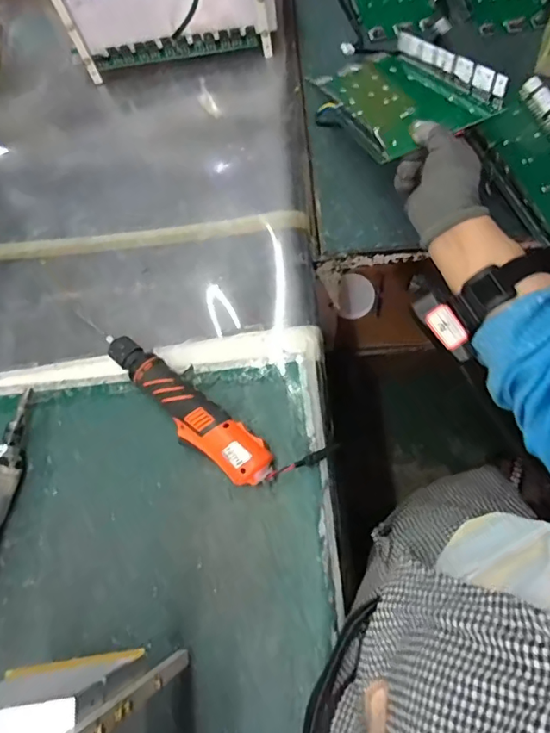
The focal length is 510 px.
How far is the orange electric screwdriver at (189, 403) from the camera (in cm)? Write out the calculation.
Edge pixels: (108, 345), (267, 478)
Real span across the view ~ 23.1 cm
Span in pixels = sqrt((267 - 108)**2 + (478 - 345)**2) = 207 px
Distance from the camera = focal length * real span / span in pixels = 510 * 23.1 / 207 = 56.9 cm
